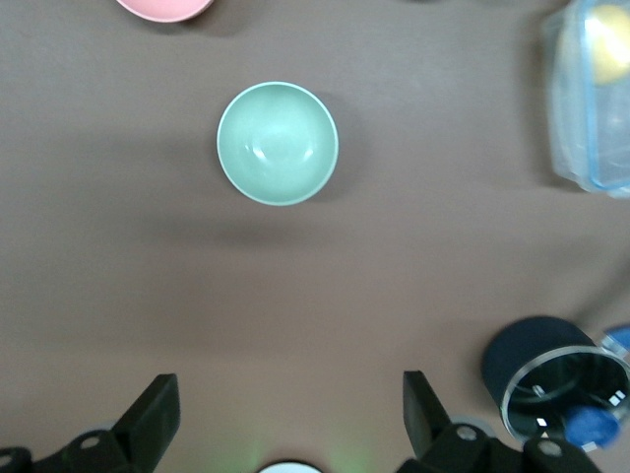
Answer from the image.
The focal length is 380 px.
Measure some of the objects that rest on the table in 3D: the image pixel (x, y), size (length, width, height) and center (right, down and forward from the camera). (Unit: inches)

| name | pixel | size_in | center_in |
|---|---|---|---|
| mint green bowl | [278, 143] | [5.2, 5.2, 1.8] | [-1.6, -4.3, 17.8] |

